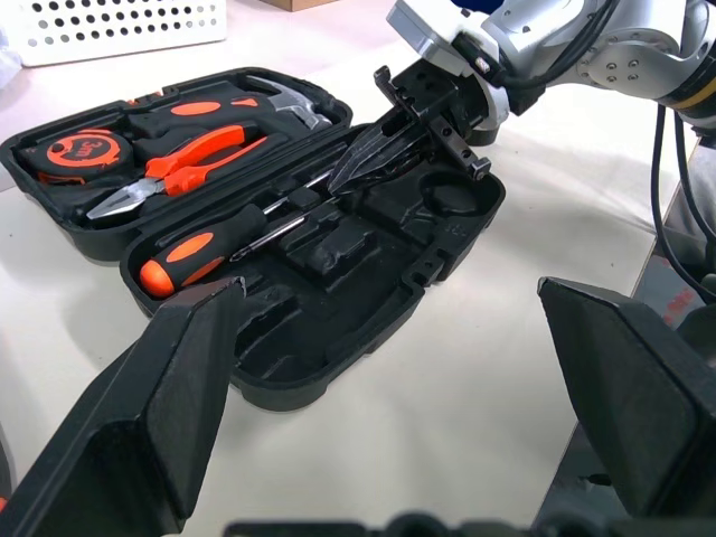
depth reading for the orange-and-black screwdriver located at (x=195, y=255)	24 cm.
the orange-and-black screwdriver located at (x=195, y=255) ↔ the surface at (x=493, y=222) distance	21 cm.
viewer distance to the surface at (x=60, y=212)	25 cm.
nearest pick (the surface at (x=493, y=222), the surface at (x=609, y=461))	The surface at (x=609, y=461).
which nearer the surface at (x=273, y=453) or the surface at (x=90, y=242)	The surface at (x=273, y=453).
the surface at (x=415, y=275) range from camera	25 cm.
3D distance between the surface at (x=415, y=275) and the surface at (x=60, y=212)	20 cm.
